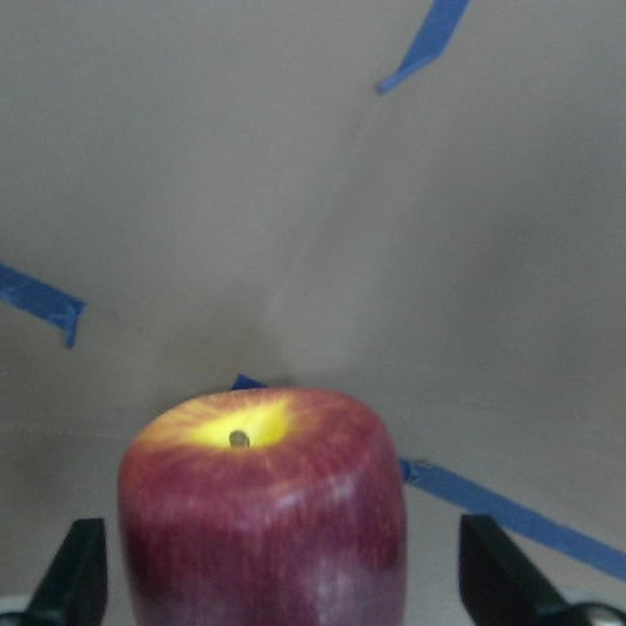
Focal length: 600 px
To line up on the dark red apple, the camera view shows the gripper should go up.
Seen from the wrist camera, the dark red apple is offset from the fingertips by 0.6 centimeters left.
